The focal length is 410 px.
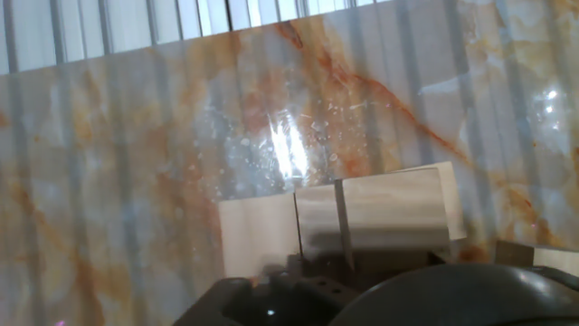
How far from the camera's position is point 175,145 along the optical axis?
0.373 metres

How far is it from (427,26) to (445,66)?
41 mm

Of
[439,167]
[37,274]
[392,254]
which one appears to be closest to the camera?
[392,254]

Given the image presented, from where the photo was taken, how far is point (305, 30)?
379 mm

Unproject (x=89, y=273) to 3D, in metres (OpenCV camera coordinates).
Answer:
(-0.184, 0.096, 0.366)

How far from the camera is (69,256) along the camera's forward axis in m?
0.367

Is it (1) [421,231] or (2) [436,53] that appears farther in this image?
(2) [436,53]

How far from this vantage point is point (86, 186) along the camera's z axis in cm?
37.1

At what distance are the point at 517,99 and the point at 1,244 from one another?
0.485 meters

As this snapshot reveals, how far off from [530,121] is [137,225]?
0.367 m

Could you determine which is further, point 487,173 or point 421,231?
point 487,173

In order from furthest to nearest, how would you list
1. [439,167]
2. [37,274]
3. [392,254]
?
[37,274] > [439,167] > [392,254]

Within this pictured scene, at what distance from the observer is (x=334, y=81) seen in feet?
1.232

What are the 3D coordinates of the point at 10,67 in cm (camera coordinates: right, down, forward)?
(-26.5, -9.0, 38.0)

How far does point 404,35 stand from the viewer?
1.240 feet

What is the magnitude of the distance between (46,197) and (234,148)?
175mm

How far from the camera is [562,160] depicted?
369mm

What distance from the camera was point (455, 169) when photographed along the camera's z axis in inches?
14.53

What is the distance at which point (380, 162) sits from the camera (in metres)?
0.370

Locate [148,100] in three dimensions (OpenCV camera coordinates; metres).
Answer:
(-0.134, -0.059, 0.376)

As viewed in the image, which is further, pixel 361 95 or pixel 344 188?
pixel 361 95

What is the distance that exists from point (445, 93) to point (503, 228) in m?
0.131

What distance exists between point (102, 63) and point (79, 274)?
0.630 ft
